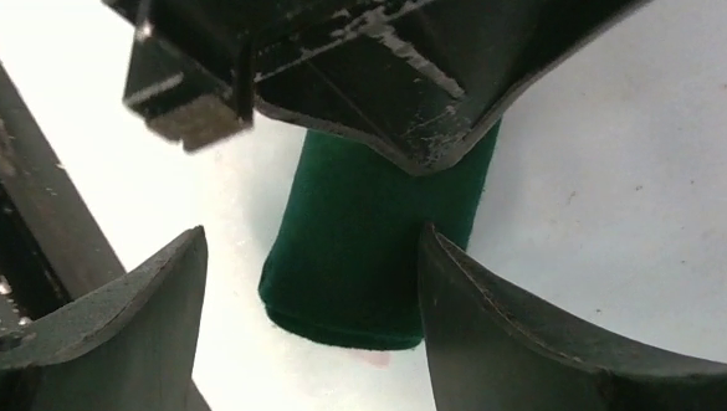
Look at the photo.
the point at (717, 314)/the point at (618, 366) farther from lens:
The point at (717, 314)
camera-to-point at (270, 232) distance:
18.2 cm
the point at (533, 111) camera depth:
17.8 cm
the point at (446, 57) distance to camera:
9.3 cm
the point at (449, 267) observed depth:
11.9 cm
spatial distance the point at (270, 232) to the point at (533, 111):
9.6 cm
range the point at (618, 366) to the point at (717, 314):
15.0 cm
